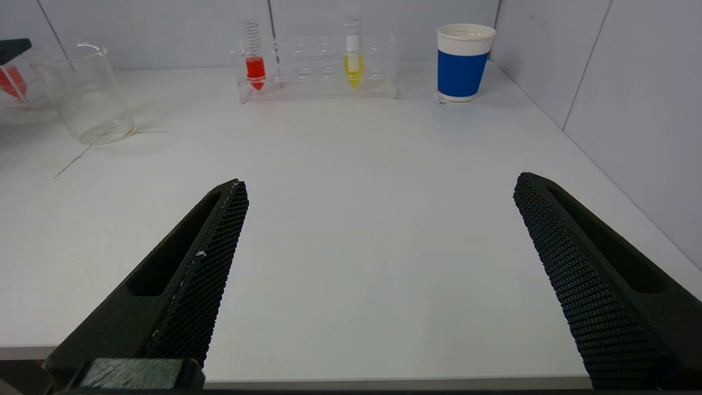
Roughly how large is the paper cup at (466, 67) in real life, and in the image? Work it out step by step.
Physical span ≈ 11.0 cm
Endpoints: (466, 23), (466, 101)
Apparent span = 101 − 23 = 78 px
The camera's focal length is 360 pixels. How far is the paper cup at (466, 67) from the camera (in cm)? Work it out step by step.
Depth = focal length × physical span / apparent span = 360 × 11.0 / 78 = 50.8 cm
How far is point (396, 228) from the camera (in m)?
0.316
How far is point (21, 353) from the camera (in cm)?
23.7
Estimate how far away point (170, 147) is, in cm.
44.1
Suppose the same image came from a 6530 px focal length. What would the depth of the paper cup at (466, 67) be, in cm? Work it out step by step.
Depth = focal length × physical span / apparent span = 6530 × 11.0 / 78 = 920.9 cm
